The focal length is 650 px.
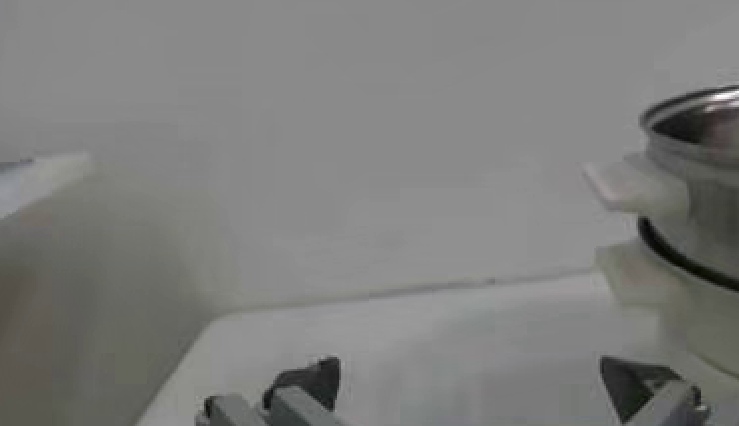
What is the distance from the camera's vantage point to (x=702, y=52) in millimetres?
632

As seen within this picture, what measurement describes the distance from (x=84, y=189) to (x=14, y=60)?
144mm

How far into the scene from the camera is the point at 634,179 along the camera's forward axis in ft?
1.18

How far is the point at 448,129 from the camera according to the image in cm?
67.9

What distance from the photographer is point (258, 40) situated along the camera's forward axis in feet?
2.19

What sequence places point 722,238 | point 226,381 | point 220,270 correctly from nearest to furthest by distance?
point 722,238
point 226,381
point 220,270

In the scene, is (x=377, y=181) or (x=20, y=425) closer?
(x=377, y=181)

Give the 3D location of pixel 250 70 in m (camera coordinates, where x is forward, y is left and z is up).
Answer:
(0.678, 0.118, 0.145)

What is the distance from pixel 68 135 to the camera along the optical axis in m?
0.71

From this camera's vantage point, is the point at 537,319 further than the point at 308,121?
No

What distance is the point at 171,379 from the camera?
0.64 meters

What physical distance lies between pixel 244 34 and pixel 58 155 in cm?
22.9

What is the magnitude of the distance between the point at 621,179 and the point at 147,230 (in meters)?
0.54

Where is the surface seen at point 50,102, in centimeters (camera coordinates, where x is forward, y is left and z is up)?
(70.6, 32.6, 11.4)

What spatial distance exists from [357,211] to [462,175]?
0.394 ft

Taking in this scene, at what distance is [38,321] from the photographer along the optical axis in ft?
2.58

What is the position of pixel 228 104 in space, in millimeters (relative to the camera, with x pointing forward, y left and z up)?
(691, 143, 112)

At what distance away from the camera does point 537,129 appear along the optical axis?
0.67m

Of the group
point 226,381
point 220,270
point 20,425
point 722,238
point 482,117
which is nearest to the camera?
point 722,238

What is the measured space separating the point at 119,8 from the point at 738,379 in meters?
0.63

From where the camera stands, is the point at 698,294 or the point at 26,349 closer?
the point at 698,294

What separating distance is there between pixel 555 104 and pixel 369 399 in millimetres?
351

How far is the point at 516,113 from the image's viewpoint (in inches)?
26.29
